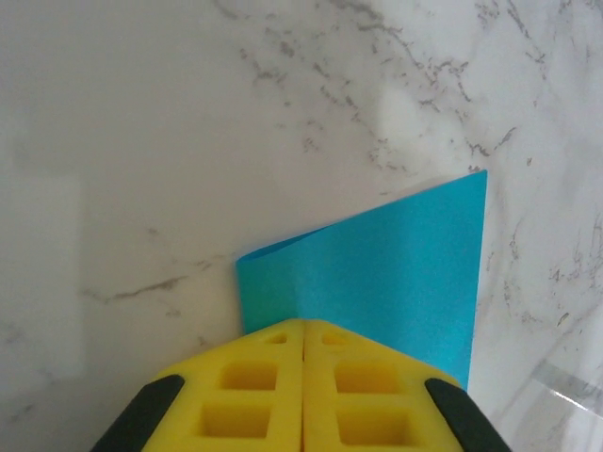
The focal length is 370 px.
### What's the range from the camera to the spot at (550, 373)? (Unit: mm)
230 millimetres.

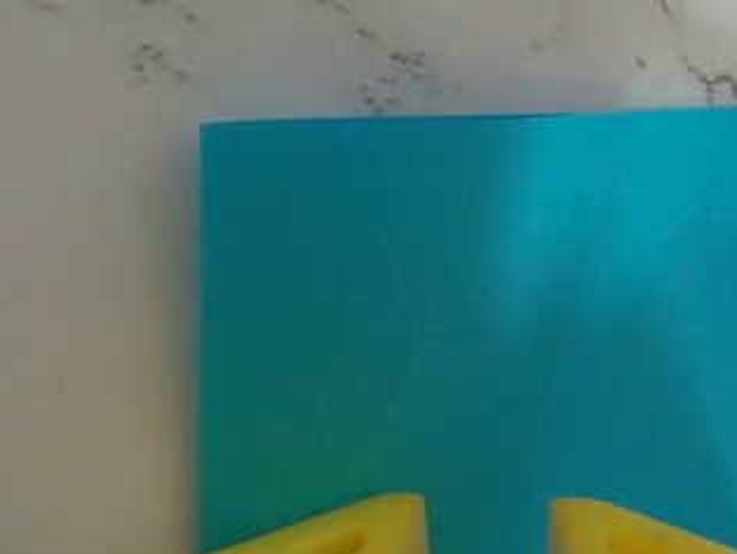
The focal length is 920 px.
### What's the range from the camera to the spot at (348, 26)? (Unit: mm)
79 millimetres.

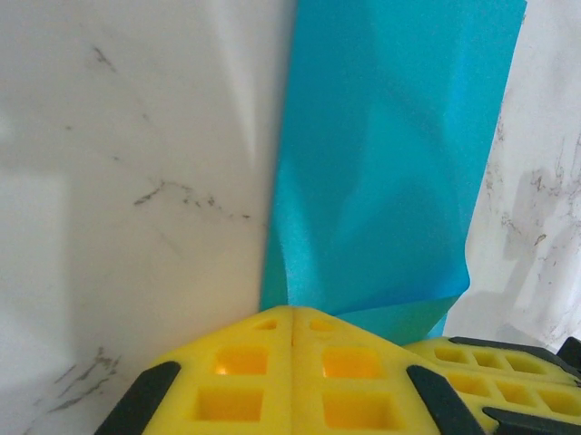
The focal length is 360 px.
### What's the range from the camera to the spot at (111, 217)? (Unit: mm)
60 millimetres.

